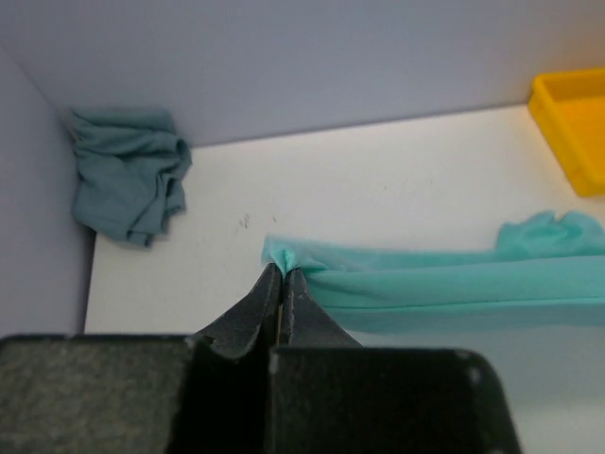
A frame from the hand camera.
- nearest to cam (the point at (446, 116)|the point at (40, 202)): The point at (40, 202)
- est. distance the point at (570, 134) to the point at (40, 202): 827 mm
- the point at (570, 134) distance from viewpoint: 614 mm
- depth reading for the point at (43, 294): 477 mm
- the point at (213, 62) z distance from camera: 545 mm
- the point at (491, 25) depth estimate: 559 mm
